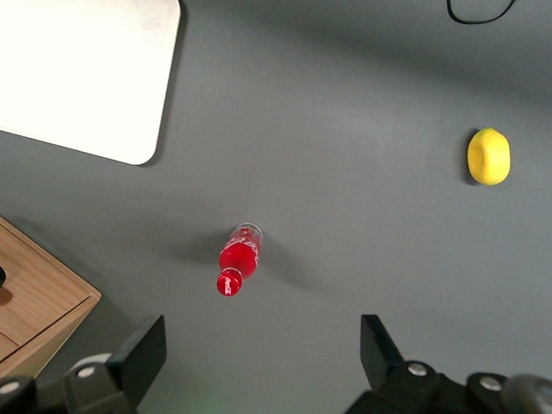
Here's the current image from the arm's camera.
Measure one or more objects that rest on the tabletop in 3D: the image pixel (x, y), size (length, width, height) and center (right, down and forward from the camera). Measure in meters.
red soda bottle: [239, 258]; [0.048, 0.042, 0.189]; [-0.047, 0.061, 0.475] m
yellow lemon: [488, 151]; [0.084, 0.048, 0.047]; [0.326, -0.079, 0.509] m

